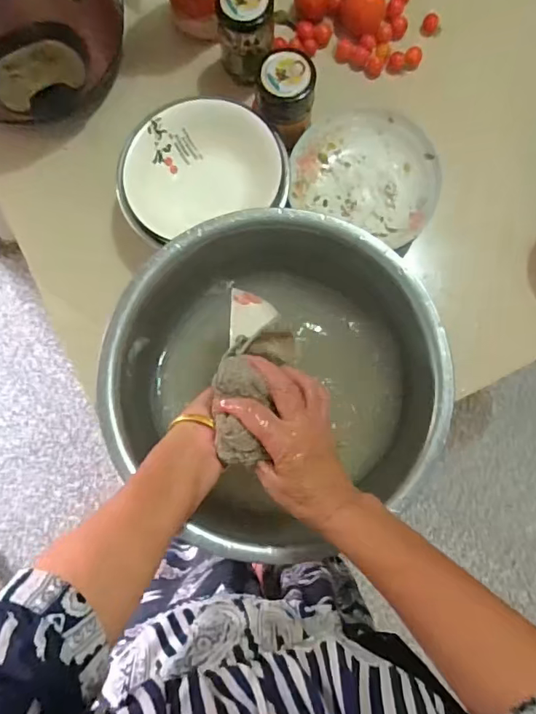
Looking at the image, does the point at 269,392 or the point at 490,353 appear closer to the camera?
the point at 269,392

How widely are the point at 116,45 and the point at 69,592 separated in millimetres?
613

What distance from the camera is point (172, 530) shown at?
0.360 metres

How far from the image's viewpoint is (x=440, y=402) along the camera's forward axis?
0.490 meters

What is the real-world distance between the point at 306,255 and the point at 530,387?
0.808 metres

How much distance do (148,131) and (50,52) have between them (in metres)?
0.117

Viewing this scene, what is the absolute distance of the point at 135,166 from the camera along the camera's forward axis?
22.27 inches

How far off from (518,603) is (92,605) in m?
1.106

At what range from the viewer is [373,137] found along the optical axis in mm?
604

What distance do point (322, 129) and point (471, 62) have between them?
0.210 m

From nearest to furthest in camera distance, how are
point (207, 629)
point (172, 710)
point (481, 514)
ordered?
point (172, 710) → point (207, 629) → point (481, 514)

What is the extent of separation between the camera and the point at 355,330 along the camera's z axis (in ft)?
1.897

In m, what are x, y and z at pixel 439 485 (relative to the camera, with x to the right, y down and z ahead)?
(0.394, 0.297, 1.144)

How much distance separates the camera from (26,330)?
46.69 inches

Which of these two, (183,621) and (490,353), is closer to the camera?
(183,621)

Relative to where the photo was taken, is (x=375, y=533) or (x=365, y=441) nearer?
(x=375, y=533)

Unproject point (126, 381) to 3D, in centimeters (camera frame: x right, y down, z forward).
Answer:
(-15.2, 2.6, 53.2)

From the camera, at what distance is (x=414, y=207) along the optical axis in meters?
0.594

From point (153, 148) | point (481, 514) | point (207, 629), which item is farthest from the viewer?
point (481, 514)

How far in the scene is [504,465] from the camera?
1.147 metres

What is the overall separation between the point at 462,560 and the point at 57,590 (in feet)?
3.405

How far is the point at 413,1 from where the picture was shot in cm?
65.5

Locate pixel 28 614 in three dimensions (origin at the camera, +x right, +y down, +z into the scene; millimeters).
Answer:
(-138, 149, 278)
